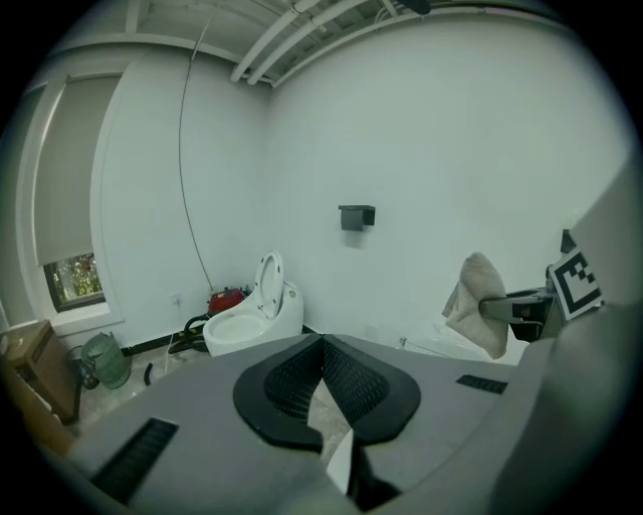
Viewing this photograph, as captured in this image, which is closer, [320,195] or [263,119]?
[320,195]

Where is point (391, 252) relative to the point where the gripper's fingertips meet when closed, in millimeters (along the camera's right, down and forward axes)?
(377, -71, 688)

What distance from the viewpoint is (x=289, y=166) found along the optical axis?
119.7 centimetres

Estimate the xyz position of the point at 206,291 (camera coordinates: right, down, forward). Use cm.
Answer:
(-110.3, 33.5, 123.3)

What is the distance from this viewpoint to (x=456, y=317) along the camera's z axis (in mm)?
198

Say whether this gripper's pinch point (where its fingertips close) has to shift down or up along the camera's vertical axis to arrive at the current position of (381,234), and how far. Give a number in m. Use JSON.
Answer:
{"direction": "up", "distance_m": 0.174}

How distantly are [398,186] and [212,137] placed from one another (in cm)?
162.5

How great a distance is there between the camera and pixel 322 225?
107.4cm

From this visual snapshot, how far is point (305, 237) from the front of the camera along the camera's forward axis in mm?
1192

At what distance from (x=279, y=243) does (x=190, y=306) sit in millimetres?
1058

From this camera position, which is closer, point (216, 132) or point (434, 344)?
point (434, 344)

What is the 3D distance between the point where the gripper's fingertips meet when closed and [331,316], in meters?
1.13

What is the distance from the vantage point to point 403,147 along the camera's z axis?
649mm

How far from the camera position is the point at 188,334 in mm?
1032

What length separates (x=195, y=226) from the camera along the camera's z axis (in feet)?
3.59

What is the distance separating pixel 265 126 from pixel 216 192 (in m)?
0.96

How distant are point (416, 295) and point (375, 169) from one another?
739mm

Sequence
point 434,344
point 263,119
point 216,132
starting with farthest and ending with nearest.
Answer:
1. point 263,119
2. point 216,132
3. point 434,344

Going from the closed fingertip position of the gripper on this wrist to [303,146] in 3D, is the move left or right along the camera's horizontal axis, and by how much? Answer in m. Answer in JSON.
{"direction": "left", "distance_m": 0.152}

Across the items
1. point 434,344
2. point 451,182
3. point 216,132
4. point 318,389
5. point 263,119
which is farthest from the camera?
point 263,119

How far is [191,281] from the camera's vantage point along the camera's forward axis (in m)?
1.12

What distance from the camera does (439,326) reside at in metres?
0.48

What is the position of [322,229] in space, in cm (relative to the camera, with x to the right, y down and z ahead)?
(0.2, -19.0, 107.9)

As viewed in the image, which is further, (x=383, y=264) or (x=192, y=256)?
(x=192, y=256)

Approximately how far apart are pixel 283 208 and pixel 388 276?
103.2 centimetres

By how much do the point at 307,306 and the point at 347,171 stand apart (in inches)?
43.55

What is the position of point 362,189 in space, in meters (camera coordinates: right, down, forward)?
(0.240, -0.396, 0.844)
